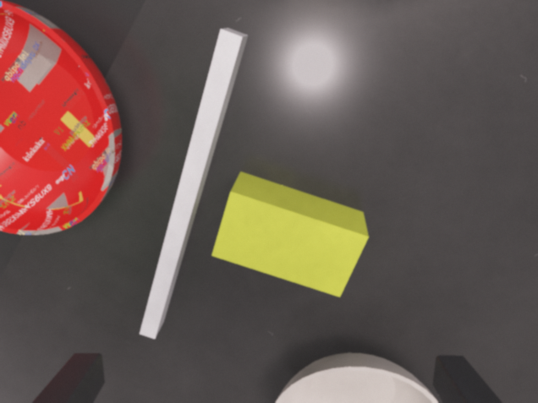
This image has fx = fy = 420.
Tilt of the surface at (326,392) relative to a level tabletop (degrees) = 0
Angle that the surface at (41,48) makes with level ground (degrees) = 28
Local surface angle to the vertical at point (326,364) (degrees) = 22
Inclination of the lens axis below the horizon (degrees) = 65
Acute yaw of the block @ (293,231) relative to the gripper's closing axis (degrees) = 17
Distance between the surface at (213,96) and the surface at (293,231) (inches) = 3
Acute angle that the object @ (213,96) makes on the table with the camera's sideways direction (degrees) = 71
